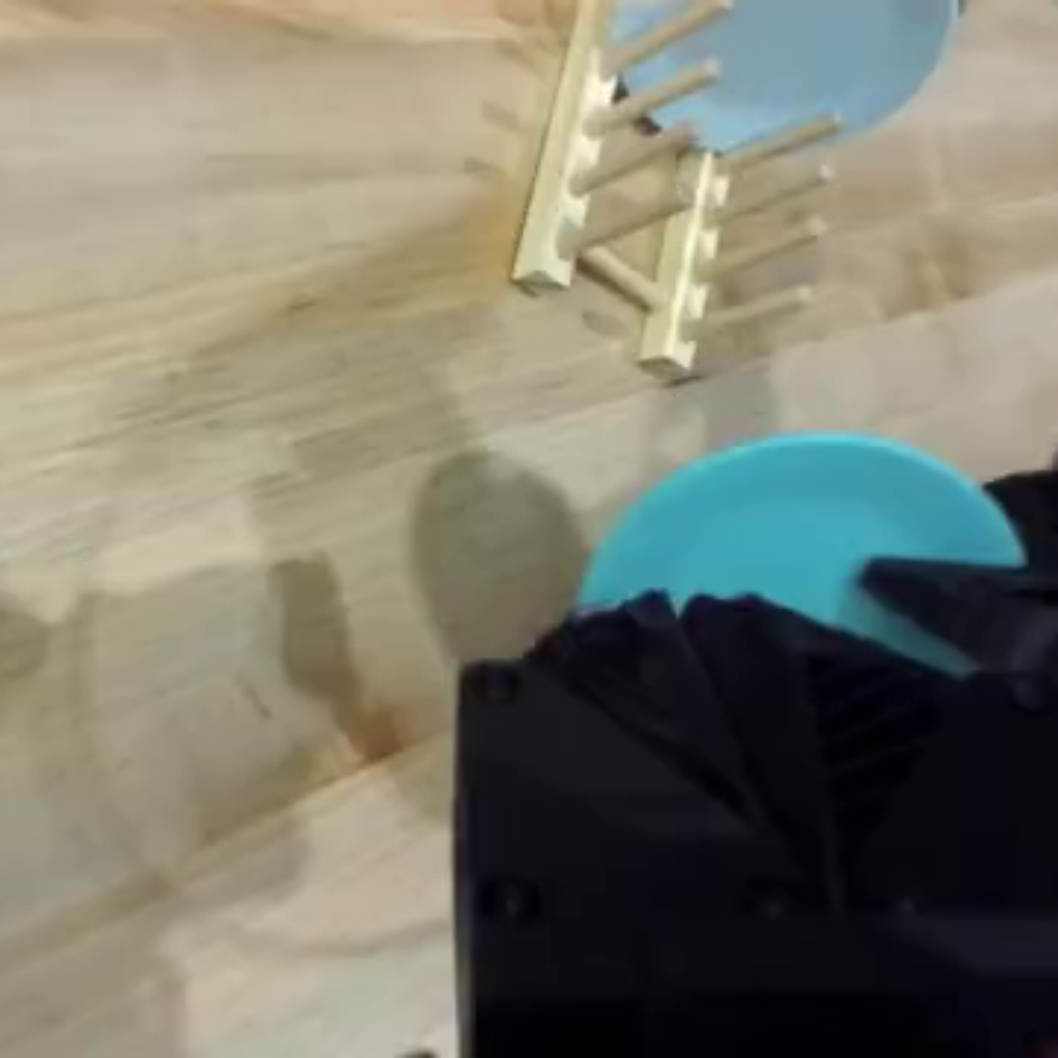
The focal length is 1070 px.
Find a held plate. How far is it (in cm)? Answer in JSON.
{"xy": [792, 530], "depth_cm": 27.5}
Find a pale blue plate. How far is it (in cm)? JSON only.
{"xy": [812, 60], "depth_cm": 38.5}
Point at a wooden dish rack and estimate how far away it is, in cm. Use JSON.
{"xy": [683, 277], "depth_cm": 41.7}
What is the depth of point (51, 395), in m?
0.291
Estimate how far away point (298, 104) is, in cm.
34.0
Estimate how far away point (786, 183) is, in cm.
48.4
